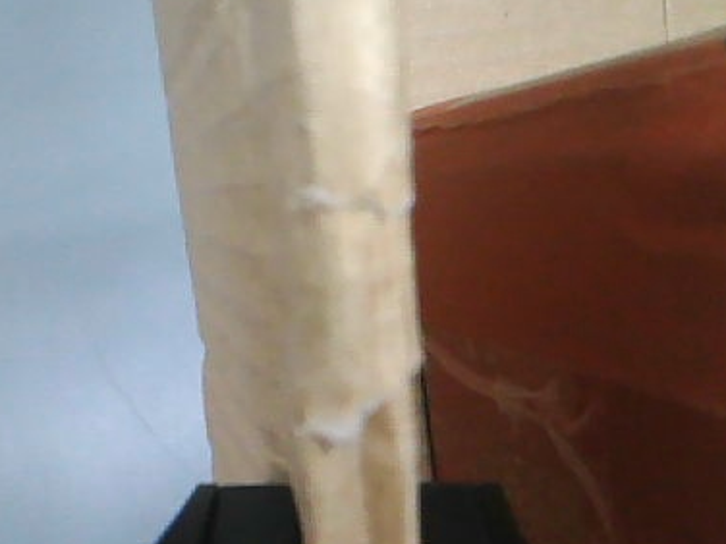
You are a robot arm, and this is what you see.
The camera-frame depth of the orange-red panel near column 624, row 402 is 18.2 cm.
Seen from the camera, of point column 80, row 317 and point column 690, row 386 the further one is point column 80, row 317.
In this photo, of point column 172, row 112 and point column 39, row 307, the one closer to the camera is point column 172, row 112.
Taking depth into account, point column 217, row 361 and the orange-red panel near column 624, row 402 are 7.7 cm apart.
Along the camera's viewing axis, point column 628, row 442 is 18.4 cm out.
